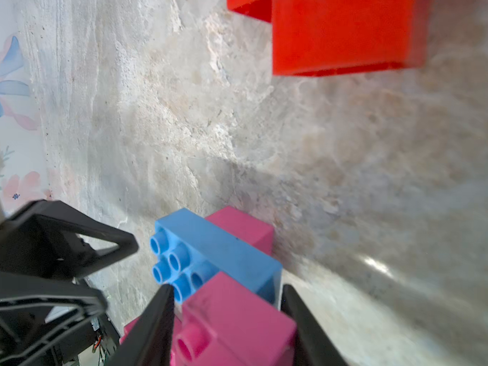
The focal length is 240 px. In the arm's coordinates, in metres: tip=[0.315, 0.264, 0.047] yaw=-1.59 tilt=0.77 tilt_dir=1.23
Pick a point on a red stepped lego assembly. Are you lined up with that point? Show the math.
Red stepped lego assembly: at (342, 0)
Going straight down, the gripper lands at: (279, 257)
Gap right in the image ≈ 0.032 m
Gap up in the image ≈ 0.092 m
Image right, in the arm's axes = (cos(yaw), sin(yaw)) = (cos(-1.59), sin(-1.59)) = (-0.019, -1.000)
Image up, in the arm's axes = (-sin(yaw), cos(yaw)) = (1.000, -0.019)
Move = gap right × image right + gap up × image up = 0.032 × (-0.019, -1.000) + 0.092 × (1.000, -0.019) = (0.091, -0.034) m
Goal = tip + move = (0.315, 0.264) + (0.091, -0.034) = (0.406, 0.230) m
Length of the move = √(0.091² + (-0.034)²) = 0.097 m
Lined up (within 0.02 m)? 0.097 ≥ 0.02, so no
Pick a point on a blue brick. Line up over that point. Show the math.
Blue brick: at (197, 250)
Going straight down, the gripper lands at: (279, 257)
Gap right in the image ≈ -0.016 m
Gap up in the image ≈ 0.014 m
Image right, in the arm's axes = (cos(yaw), sin(yaw)) = (cos(-1.59), sin(-1.59)) = (-0.019, -1.000)
Image up, in the arm's axes = (-sin(yaw), cos(yaw)) = (1.000, -0.019)
Move = gap right × image right + gap up × image up = -0.016 × (-0.019, -1.000) + 0.014 × (1.000, -0.019) = (0.014, 0.016) m
Goal = tip + move = (0.315, 0.264) + (0.014, 0.016) = (0.329, 0.280) m
Length of the move = √(0.014² + 0.016²) = 0.021 m
Lined up to begin with (within 0.02 m)? 0.021 ≥ 0.02, so no
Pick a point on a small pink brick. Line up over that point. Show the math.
Small pink brick: at (235, 221)
Going straight down, the gripper lands at: (279, 257)
Gap right in the image ≈ -0.020 m
Gap up in the image ≈ 0.015 m
Image right, in the arm's axes = (cos(yaw), sin(yaw)) = (cos(-1.59), sin(-1.59)) = (-0.019, -1.000)
Image up, in the arm's axes = (-sin(yaw), cos(yaw)) = (1.000, -0.019)
Move = gap right × image right + gap up × image up = -0.020 × (-0.019, -1.000) + 0.015 × (1.000, -0.019) = (0.015, 0.020) m
Goal = tip + move = (0.315, 0.264) + (0.015, 0.020) = (0.330, 0.284) m
Length of the move = √(0.015² + 0.020²) = 0.025 m
Lined up to begin with (within 0.02 m)? 0.025 ≥ 0.02, so no
